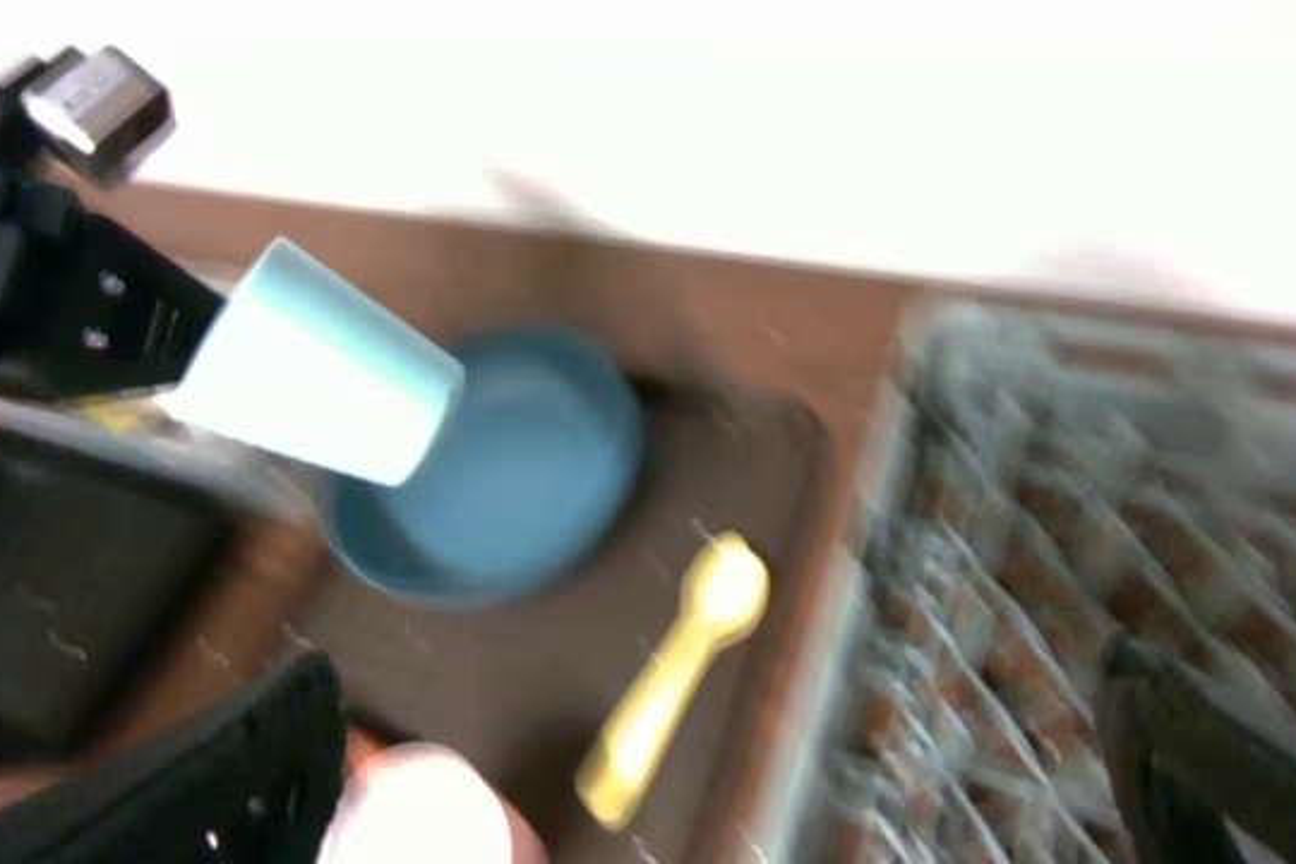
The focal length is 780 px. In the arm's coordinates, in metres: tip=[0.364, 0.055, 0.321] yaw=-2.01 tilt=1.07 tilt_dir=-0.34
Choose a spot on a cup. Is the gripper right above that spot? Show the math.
Cup: at (320, 382)
Going straight down, the gripper lands: below the image
Offset right in the image ≈ -0.167 m
Offset up in the image ≈ 0.159 m
Image right, in the arm's axes = (cos(yaw), sin(yaw)) = (cos(-2.01), sin(-2.01)) = (-0.425, -0.905)
Image up, in the arm's axes = (-sin(yaw), cos(yaw)) = (0.905, -0.425)
Move = offset right · image right + offset up · image up = -0.167 · (-0.425, -0.905) + 0.159 · (0.905, -0.425) = (0.215, 0.084) m
New position = tip + move = (0.364, 0.055) + (0.215, 0.084) = (0.579, 0.139) m
Length of the move = √(0.215² + 0.084²) = 0.231 m
Lined up (within 0.02 m)? 0.231 ≥ 0.02, so no
